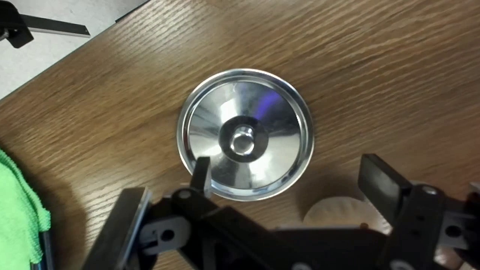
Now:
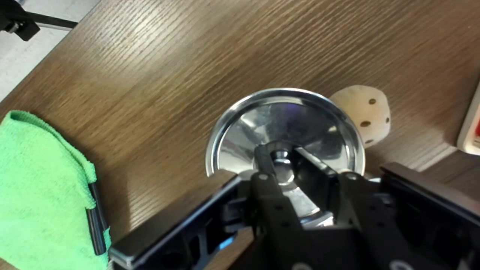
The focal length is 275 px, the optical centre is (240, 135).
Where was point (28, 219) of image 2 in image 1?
out of view
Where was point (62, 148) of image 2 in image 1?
[18, 188]
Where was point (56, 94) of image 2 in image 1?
[24, 128]
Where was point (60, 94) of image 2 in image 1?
[28, 129]
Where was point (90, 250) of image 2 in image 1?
out of view
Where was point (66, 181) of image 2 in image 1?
[17, 224]
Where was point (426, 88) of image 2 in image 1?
hidden
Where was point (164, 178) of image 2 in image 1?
hidden
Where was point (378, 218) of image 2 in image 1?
on the gripper
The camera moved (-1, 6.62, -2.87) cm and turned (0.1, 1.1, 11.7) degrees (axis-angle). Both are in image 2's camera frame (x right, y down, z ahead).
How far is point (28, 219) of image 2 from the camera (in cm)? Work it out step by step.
Match in image 1: out of view, so can't triangulate
Depth by eye: about 26.9 cm
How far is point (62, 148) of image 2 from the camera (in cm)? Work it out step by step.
Match in image 1: (18, 188)
Lens distortion: small
Without the rotation = (18, 188) rotated by (-0.1, -1.1, -11.7) degrees = (25, 234)
Shift in y = 234 - 148 = 86 px
Pixels from centre = 234 - 135 = 99 px
Depth = (focal length * move down - pixels from centre * move ahead) / shift = (275 * 6.62 - 99 * (-2.87)) / 86 = (1820.5 - (-284.13)) / 86 = 2104.63 / 86 = 24.5 cm
